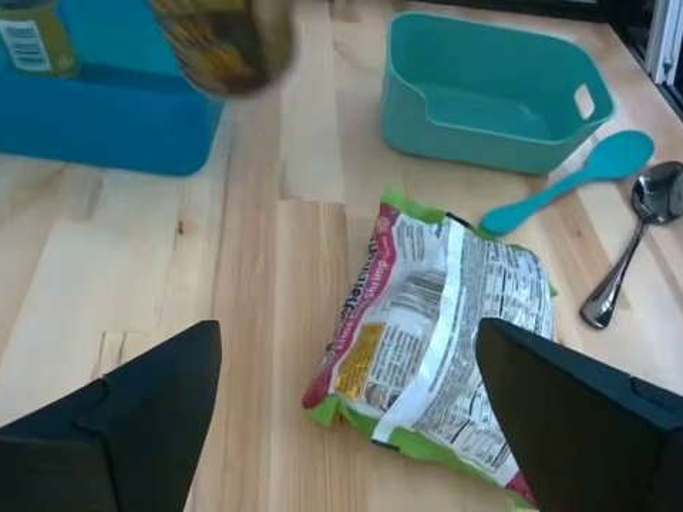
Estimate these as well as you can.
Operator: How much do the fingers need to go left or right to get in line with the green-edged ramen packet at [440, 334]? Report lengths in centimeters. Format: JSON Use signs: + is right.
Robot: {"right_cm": 4.6}
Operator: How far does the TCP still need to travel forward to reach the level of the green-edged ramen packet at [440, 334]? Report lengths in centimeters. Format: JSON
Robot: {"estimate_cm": 8.6}
